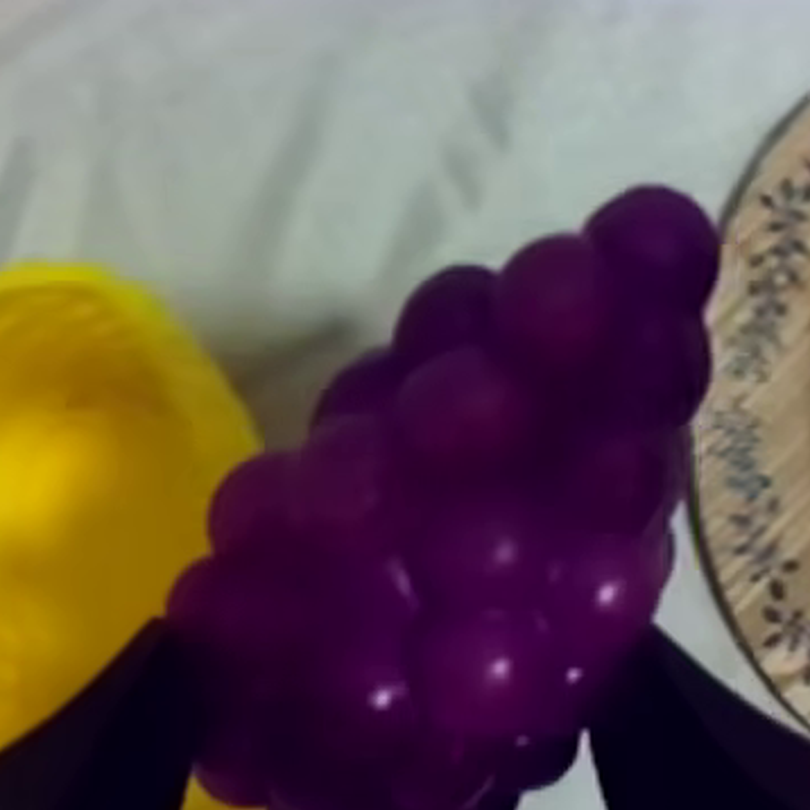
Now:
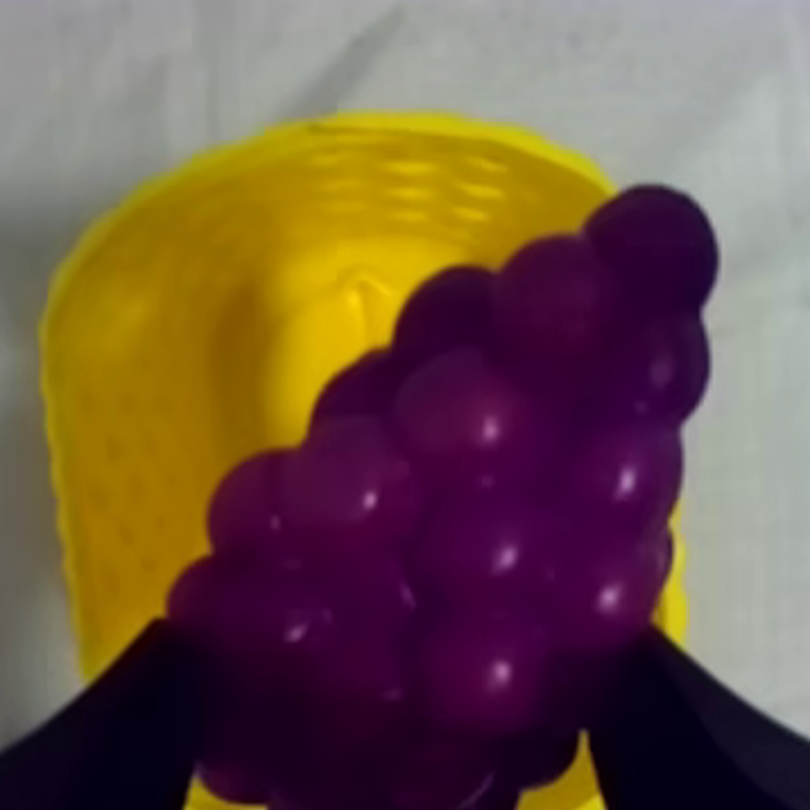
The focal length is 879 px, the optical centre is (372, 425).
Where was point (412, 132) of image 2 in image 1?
out of view
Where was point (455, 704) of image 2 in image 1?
on the gripper
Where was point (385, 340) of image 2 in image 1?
[104, 473]
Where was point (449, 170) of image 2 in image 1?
[30, 322]
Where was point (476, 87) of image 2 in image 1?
[111, 196]
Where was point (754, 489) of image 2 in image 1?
hidden
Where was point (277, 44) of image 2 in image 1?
out of view
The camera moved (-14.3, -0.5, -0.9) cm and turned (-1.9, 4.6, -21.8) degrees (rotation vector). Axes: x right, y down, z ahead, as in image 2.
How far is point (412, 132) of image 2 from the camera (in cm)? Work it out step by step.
Same point in image 1: out of view, so can't triangulate
Depth ~ 25.2 cm
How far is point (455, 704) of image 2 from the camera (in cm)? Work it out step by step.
Same point in image 1: it moves with the camera, so can't triangulate
Depth ~ 10.3 cm
